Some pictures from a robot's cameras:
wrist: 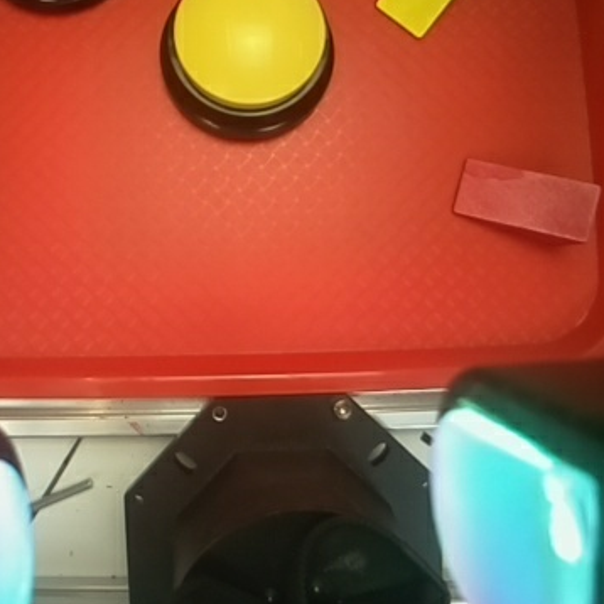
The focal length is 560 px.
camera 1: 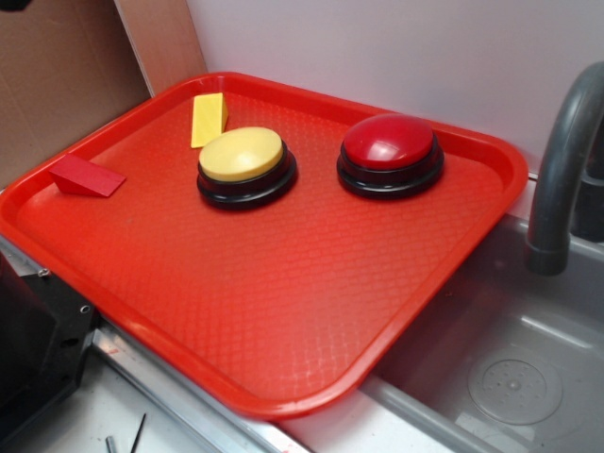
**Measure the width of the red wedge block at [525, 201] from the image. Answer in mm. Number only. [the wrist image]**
30

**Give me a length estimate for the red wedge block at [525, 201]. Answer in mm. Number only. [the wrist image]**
68

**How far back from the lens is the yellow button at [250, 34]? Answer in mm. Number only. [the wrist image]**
258

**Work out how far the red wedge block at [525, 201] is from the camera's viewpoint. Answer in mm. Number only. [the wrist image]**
280

